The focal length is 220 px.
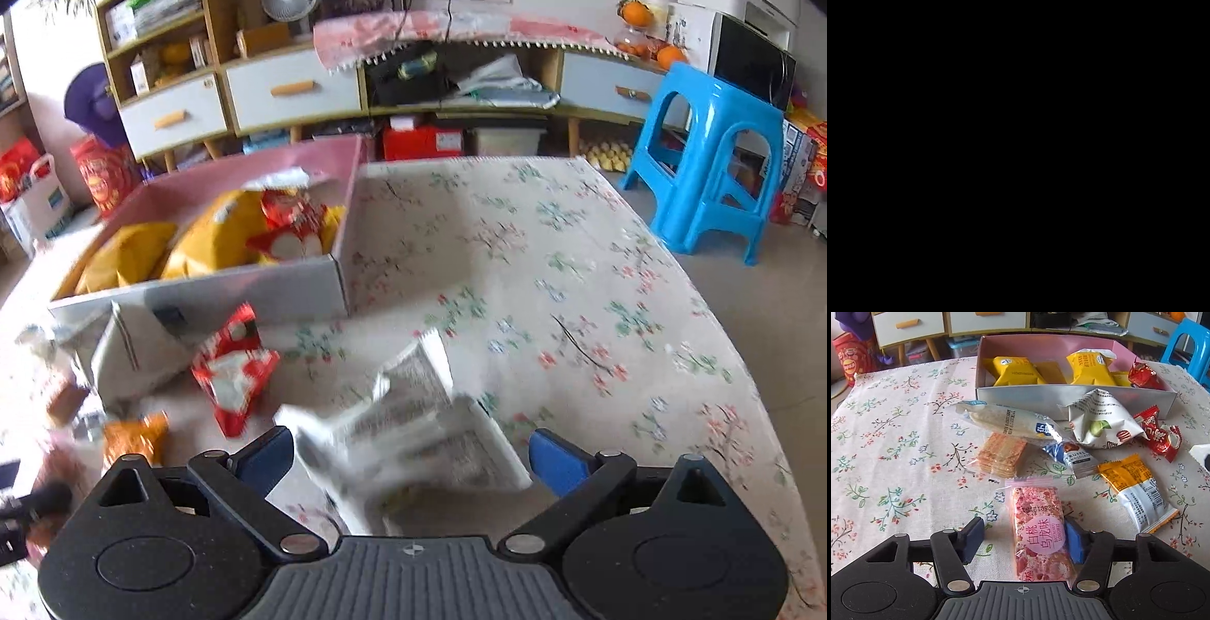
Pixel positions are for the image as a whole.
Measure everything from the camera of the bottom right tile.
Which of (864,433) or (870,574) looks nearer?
(870,574)

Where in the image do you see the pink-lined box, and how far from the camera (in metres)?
(1053, 394), 0.216 metres

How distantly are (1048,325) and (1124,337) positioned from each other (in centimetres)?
44.2

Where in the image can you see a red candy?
(1160,435)

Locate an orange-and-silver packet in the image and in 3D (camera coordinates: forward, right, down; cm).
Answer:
(1136, 488), at (16.5, 9.6, 1.9)

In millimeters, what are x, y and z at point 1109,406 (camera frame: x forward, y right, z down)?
(178, 78, -53)

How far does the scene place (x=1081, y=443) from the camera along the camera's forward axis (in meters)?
0.19

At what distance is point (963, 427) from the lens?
24.2 cm

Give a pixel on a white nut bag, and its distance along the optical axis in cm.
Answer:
(1103, 424), 17.5 cm

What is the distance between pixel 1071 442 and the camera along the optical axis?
0.19 meters

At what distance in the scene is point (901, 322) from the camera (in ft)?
2.57

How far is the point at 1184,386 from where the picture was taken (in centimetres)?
35.5

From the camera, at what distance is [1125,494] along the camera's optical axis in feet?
0.53

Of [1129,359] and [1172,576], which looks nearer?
[1172,576]

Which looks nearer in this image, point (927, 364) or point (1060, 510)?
point (1060, 510)

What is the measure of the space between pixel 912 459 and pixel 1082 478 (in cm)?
16.9

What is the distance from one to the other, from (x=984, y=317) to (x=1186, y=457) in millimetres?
1018

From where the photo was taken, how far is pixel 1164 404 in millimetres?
236

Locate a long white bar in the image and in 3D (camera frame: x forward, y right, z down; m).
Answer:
(1006,420), at (0.189, -0.012, -0.039)

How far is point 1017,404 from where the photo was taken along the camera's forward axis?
0.22 meters

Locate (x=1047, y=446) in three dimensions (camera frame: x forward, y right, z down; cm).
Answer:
(20.5, 2.6, -1.8)

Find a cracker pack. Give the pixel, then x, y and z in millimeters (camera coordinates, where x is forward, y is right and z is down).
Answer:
(1002, 456), at (185, -16, -8)

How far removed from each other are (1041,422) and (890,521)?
16.3 cm
